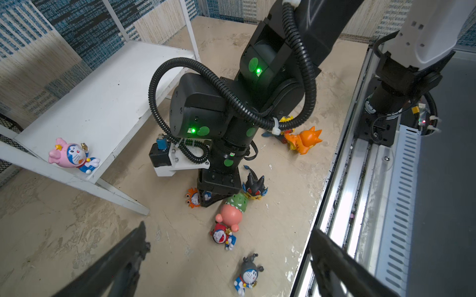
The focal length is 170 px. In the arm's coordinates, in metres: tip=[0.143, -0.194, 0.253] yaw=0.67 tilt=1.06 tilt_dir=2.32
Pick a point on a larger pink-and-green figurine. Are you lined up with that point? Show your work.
Larger pink-and-green figurine: at (232, 209)
Where the gripper would land if lowered straight down: (248, 254)
Error right in the picture ≈ -0.022 m
Error up in the picture ≈ 0.065 m
Picture right, in the arm's axes = (cos(yaw), sin(yaw)) = (cos(0.67), sin(0.67)) = (0.784, 0.621)
Picture up, in the arm's axes = (-sin(yaw), cos(yaw)) = (-0.621, 0.784)
Move = error right × picture right + error up × picture up = -0.022 × (0.784, 0.621) + 0.065 × (-0.621, 0.784) = (-0.058, 0.037) m
New position = tip + move = (0.143, -0.194) + (-0.058, 0.037) = (0.085, -0.157) m
Length of the move = √((-0.058)² + 0.037²) = 0.069 m
Lined up (within 0.02 m)? 0.069 ≥ 0.02, so no
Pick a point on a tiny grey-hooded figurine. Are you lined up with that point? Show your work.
Tiny grey-hooded figurine: at (248, 276)
Where the gripper would land if lowered straight down: (248, 254)
Error right in the picture ≈ 0.000 m
Error up in the picture ≈ -0.027 m
Picture right, in the arm's axes = (cos(yaw), sin(yaw)) = (cos(0.67), sin(0.67)) = (0.784, 0.621)
Picture up, in the arm's axes = (-sin(yaw), cos(yaw)) = (-0.621, 0.784)
Move = error right × picture right + error up × picture up = 0.000 × (0.784, 0.621) + (-0.027) × (-0.621, 0.784) = (0.017, -0.021) m
New position = tip + move = (0.143, -0.194) + (0.017, -0.021) = (0.160, -0.215) m
Length of the move = √(0.017² + (-0.021)²) = 0.027 m
Lined up (within 0.02 m)? 0.027 ≥ 0.02, so no
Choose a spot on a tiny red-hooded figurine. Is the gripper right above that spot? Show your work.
Tiny red-hooded figurine: at (221, 235)
Where the gripper would land if lowered straight down: (248, 254)
Error right in the picture ≈ -0.044 m
Error up in the picture ≈ 0.027 m
Picture right, in the arm's axes = (cos(yaw), sin(yaw)) = (cos(0.67), sin(0.67)) = (0.784, 0.621)
Picture up, in the arm's axes = (-sin(yaw), cos(yaw)) = (-0.621, 0.784)
Move = error right × picture right + error up × picture up = -0.044 × (0.784, 0.621) + 0.027 × (-0.621, 0.784) = (-0.051, -0.006) m
New position = tip + move = (0.143, -0.194) + (-0.051, -0.006) = (0.092, -0.200) m
Length of the move = √((-0.051)² + (-0.006)²) = 0.051 m
Lined up (within 0.02 m)? 0.051 ≥ 0.02, so no
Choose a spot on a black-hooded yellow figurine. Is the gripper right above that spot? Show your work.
Black-hooded yellow figurine: at (253, 186)
Where the gripper would land if lowered straight down: (248, 254)
Error right in the picture ≈ 0.020 m
Error up in the picture ≈ 0.096 m
Picture right, in the arm's axes = (cos(yaw), sin(yaw)) = (cos(0.67), sin(0.67)) = (0.784, 0.621)
Picture up, in the arm's axes = (-sin(yaw), cos(yaw)) = (-0.621, 0.784)
Move = error right × picture right + error up × picture up = 0.020 × (0.784, 0.621) + 0.096 × (-0.621, 0.784) = (-0.044, 0.088) m
New position = tip + move = (0.143, -0.194) + (-0.044, 0.088) = (0.099, -0.106) m
Length of the move = √((-0.044)² + 0.088²) = 0.098 m
Lined up (within 0.02 m)? 0.098 ≥ 0.02, so no
